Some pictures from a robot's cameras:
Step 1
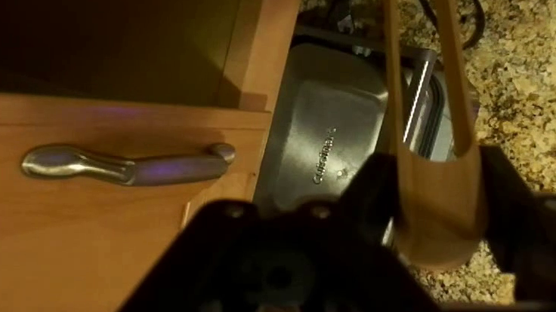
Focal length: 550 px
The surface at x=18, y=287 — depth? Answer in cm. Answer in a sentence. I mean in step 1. The estimated depth of the surface at x=18, y=287 from the camera is 26.0 cm.
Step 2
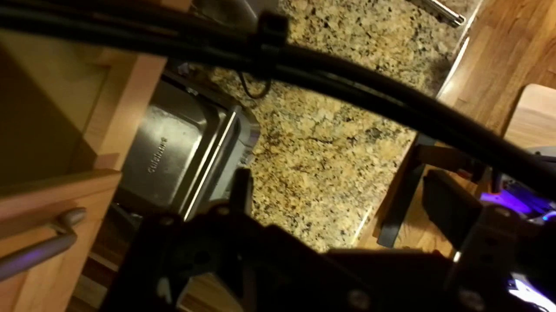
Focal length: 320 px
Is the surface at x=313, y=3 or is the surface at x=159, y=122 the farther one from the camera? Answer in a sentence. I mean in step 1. Of the surface at x=313, y=3 and the surface at x=159, y=122, the more distant from the viewpoint is the surface at x=313, y=3.
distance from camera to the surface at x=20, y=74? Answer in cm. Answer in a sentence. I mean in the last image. From the lens, the surface at x=20, y=74 is about 27.7 cm away.
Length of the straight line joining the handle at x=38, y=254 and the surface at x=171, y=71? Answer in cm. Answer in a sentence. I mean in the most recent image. Taking depth into account, the handle at x=38, y=254 and the surface at x=171, y=71 are 59.5 cm apart.
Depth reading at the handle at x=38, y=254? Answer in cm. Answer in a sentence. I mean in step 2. The depth of the handle at x=38, y=254 is 18.1 cm.
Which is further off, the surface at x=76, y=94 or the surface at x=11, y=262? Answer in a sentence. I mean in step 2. Of the two, the surface at x=76, y=94 and the surface at x=11, y=262, the farther is the surface at x=76, y=94.
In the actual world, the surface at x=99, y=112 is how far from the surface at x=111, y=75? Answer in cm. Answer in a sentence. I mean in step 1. The straight-line distance between the surface at x=99, y=112 and the surface at x=111, y=75 is 19.8 cm.
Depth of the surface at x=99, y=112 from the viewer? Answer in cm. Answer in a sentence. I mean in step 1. Seen from the camera, the surface at x=99, y=112 lies at a depth of 24.7 cm.
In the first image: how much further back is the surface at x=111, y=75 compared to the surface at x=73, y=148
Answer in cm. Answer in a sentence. The surface at x=111, y=75 is more remote from the camera than the surface at x=73, y=148 by 19.3 cm.
